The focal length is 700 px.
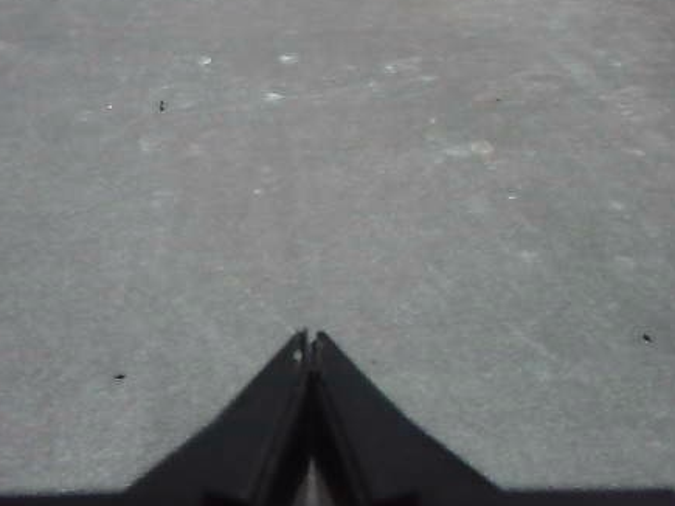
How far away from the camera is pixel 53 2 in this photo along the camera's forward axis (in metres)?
0.630

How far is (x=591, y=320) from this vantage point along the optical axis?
1.030ft

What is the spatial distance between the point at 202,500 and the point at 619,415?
9.76 inches

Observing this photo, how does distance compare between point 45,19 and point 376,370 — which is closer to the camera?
point 376,370

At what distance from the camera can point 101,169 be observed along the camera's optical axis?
0.399m

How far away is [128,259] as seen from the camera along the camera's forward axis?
1.093ft

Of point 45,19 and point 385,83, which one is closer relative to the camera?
point 385,83

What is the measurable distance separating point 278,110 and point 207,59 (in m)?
0.106

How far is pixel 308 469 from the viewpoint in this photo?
125 millimetres

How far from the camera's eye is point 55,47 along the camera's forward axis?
54.4cm

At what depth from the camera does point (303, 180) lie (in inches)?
15.73

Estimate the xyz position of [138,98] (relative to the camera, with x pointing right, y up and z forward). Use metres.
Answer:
(-0.137, 0.106, 0.476)

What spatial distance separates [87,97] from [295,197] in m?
0.191

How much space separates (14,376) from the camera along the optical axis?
272 millimetres

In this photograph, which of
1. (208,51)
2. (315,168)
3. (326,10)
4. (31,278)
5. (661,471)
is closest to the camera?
(661,471)

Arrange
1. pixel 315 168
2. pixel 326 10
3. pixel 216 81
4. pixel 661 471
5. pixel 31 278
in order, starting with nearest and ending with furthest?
1. pixel 661 471
2. pixel 31 278
3. pixel 315 168
4. pixel 216 81
5. pixel 326 10

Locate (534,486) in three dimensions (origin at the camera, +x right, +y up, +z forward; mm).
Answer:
(66, -78, 246)

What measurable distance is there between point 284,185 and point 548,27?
355mm

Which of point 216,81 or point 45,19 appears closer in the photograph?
point 216,81

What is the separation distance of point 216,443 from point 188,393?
0.610 feet

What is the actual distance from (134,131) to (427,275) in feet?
0.715

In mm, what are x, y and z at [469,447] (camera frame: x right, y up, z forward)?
(47, -69, 257)

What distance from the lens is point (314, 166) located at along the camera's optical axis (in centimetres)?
41.2
